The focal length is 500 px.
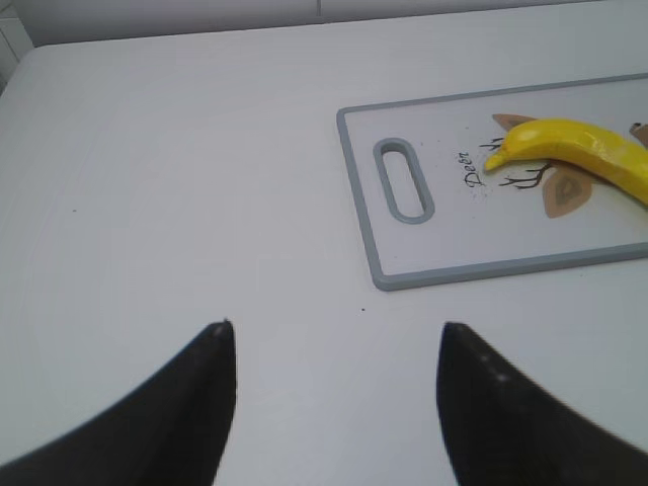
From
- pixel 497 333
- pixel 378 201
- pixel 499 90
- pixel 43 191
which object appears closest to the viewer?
pixel 497 333

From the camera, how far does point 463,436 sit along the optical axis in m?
0.102

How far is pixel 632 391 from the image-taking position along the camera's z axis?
334mm

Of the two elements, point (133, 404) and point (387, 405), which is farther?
point (387, 405)

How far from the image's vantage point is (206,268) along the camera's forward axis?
16.13 inches

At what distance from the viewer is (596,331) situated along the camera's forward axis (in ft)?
1.188

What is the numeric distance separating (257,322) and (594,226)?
286 millimetres

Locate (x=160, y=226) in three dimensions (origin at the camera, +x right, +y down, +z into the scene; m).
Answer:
(-0.147, -0.002, 0.441)

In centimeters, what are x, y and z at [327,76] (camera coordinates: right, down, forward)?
(0.1, -17.5, 57.2)

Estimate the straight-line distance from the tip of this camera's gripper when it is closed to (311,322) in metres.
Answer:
0.258

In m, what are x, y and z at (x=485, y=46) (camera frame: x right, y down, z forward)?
(0.188, -0.217, 0.594)

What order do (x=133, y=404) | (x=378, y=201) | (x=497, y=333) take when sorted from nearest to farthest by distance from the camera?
1. (x=133, y=404)
2. (x=497, y=333)
3. (x=378, y=201)

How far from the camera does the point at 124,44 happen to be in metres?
0.633

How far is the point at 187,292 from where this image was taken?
1.300 ft

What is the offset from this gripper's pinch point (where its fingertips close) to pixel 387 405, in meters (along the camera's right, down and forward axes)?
(0.038, 0.086, 0.214)

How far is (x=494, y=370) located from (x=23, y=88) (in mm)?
648

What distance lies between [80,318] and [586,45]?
0.603 m

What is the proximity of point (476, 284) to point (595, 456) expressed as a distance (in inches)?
13.18

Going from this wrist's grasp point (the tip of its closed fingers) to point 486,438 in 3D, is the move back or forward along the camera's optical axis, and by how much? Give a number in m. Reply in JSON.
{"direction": "back", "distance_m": 0.031}

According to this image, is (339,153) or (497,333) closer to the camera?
(497,333)

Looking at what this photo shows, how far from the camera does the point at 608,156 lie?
0.426m

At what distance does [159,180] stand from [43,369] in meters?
0.192

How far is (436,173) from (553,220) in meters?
0.106

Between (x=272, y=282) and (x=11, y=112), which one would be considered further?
(x=11, y=112)

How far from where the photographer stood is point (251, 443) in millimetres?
322

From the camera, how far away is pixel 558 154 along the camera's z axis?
448 millimetres

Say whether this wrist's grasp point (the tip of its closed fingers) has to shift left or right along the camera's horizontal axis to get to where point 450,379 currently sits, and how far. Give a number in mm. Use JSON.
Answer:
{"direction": "right", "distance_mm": 25}
